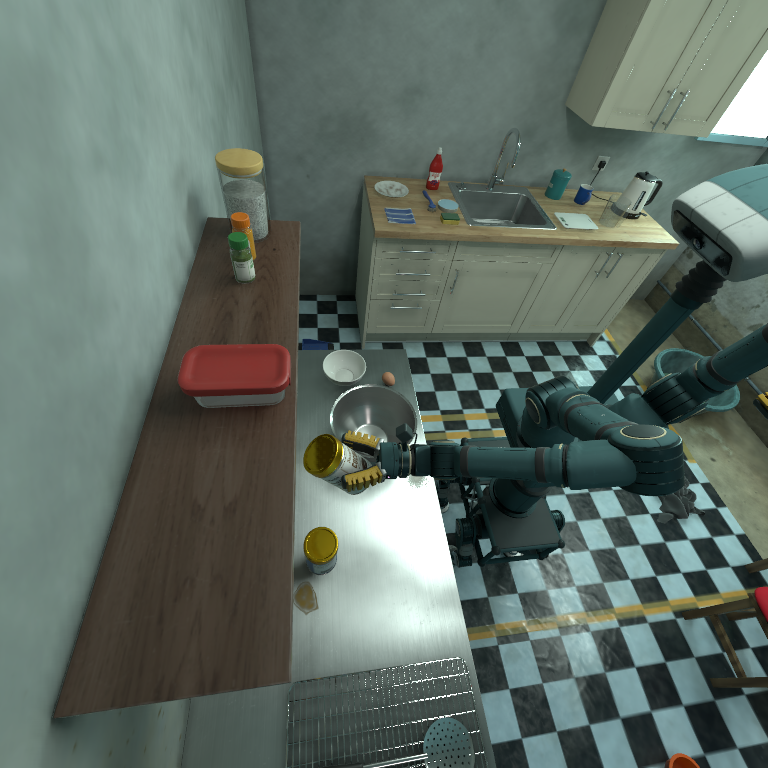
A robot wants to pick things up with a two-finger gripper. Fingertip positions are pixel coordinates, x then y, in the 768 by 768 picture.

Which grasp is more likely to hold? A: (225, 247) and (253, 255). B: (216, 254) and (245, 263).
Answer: A

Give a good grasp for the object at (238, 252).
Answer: [[225, 252], [255, 249]]

